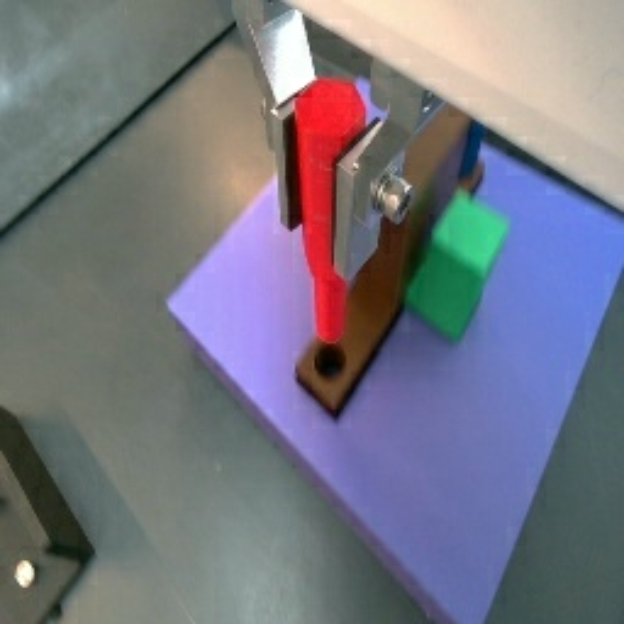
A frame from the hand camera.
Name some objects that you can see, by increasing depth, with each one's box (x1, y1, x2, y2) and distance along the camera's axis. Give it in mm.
green block: [405, 190, 509, 341], 194 mm
purple board: [171, 149, 624, 624], 205 mm
black metal bracket: [0, 407, 95, 624], 210 mm
brown wooden block: [295, 105, 470, 417], 239 mm

